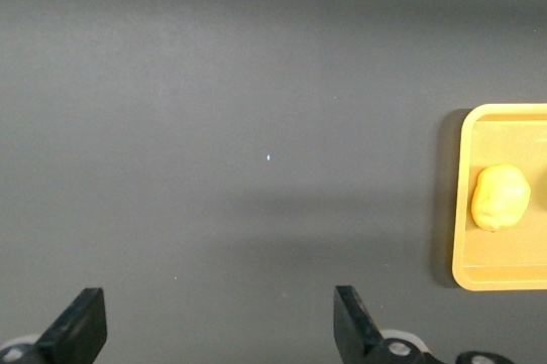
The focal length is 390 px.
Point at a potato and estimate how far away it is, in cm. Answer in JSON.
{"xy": [499, 199], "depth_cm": 51.5}
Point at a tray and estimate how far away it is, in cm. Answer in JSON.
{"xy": [510, 277], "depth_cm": 56.5}
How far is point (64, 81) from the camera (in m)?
0.527
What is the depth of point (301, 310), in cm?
58.1
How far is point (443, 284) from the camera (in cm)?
58.2
